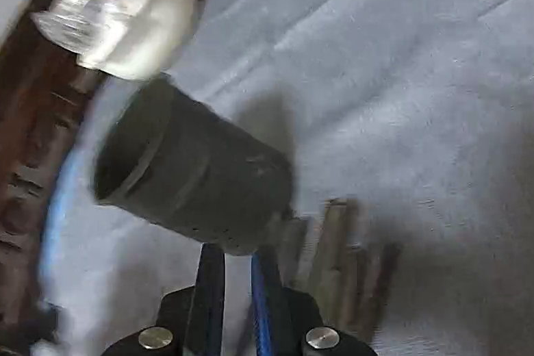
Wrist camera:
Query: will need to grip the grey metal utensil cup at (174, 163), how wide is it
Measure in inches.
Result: The grey metal utensil cup at (174, 163) has a width of 2.7 inches.
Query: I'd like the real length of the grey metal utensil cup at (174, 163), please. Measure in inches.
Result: Along its longest axis, the grey metal utensil cup at (174, 163) measures 4.8 inches.
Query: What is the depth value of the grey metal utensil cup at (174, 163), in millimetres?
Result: Along the camera's viewing axis, the grey metal utensil cup at (174, 163) is 210 millimetres out.
